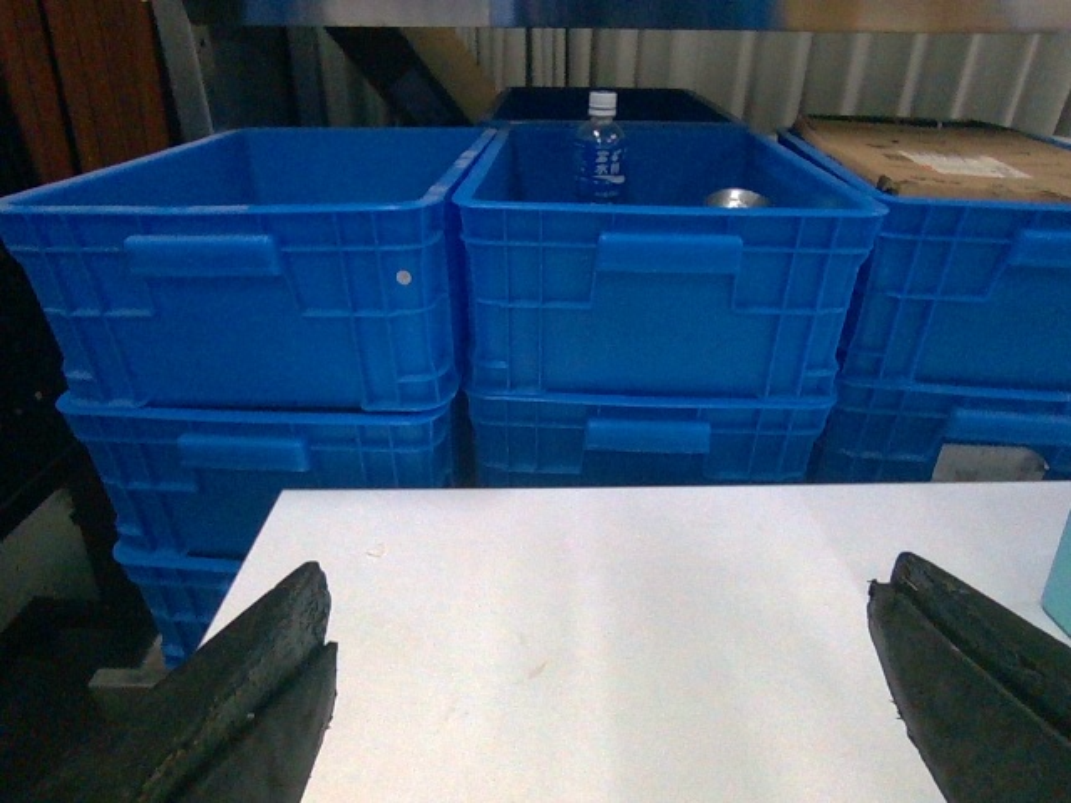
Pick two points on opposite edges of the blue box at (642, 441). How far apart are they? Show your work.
Real size ≈ 29.2 cm
Edges: (476, 439), (813, 445)
Apparent size = sqrt((813 - 476)^2 + (445 - 439)^2) = 337 px
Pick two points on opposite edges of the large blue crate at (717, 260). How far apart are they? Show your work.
Real size ≈ 29.2 cm
Edges: (469, 260), (860, 260)
Apparent size = 860 - 469 = 391 px
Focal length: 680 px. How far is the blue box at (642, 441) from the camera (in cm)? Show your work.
Distance from the camera = focal length * real size / apparent size = 680 * 29.2 / 337 = 58.9 cm
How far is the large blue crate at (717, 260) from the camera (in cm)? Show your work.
Distance from the camera = focal length * real size / apparent size = 680 * 29.2 / 391 = 50.8 cm
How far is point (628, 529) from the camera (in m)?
0.500
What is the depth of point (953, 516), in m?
0.515
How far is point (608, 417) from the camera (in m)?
0.567
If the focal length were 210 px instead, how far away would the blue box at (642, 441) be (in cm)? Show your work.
Distance from the camera = focal length * real size / apparent size = 210 * 29.2 / 337 = 18.2 cm
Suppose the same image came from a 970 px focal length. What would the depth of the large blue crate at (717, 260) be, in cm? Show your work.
Distance from the camera = focal length * real size / apparent size = 970 * 29.2 / 391 = 72.4 cm
